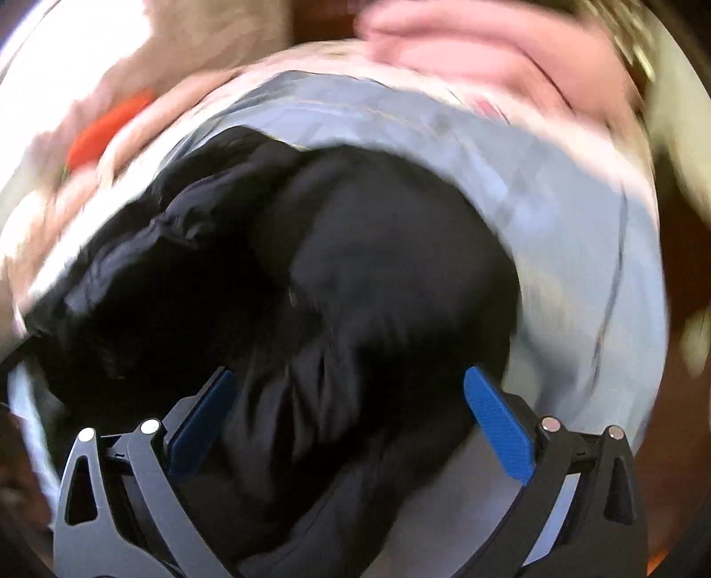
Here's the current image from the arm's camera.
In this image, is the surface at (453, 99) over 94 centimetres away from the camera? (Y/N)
N

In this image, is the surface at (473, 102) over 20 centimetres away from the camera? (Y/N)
Y

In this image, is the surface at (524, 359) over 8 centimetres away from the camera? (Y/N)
Y

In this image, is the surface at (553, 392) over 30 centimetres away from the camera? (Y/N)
N

